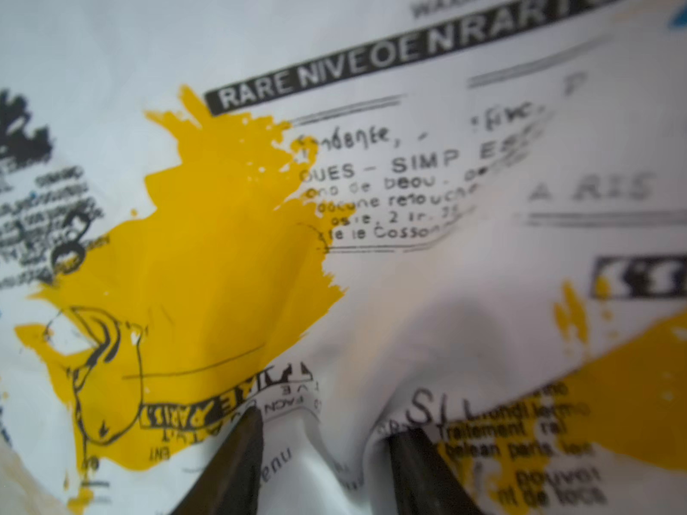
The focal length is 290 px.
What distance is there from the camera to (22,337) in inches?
4.31

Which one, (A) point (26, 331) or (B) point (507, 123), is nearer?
(B) point (507, 123)

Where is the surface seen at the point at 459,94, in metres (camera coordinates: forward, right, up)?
(0.075, 0.029, 0.039)

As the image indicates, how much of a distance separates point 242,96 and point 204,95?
13 mm

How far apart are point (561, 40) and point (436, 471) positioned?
0.319ft

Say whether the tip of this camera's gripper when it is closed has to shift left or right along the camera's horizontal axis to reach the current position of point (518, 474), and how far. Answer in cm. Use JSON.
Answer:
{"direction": "right", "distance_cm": 5.9}

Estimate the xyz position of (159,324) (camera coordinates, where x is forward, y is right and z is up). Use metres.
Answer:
(0.102, -0.068, -0.023)

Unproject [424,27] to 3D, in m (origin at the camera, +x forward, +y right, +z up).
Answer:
(0.071, 0.019, 0.052)

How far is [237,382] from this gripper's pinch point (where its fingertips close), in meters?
0.034

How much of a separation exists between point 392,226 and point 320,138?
32 millimetres

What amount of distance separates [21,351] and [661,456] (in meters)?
0.221

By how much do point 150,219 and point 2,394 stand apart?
0.116 meters

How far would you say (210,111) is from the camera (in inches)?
3.30

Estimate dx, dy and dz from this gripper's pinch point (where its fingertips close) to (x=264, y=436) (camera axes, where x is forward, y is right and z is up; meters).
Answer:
(0.005, -0.020, -0.009)

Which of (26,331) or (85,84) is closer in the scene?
(85,84)

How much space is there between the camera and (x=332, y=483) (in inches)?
3.80

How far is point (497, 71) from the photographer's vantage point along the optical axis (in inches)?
2.88

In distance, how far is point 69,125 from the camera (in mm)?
89

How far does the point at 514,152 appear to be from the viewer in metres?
0.079

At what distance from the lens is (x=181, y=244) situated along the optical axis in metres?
0.093

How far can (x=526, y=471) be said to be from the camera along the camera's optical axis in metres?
0.088

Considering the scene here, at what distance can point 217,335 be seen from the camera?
101 millimetres

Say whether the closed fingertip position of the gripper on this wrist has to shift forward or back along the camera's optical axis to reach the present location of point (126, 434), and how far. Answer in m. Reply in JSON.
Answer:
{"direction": "forward", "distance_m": 0.021}

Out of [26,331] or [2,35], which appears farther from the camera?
[26,331]
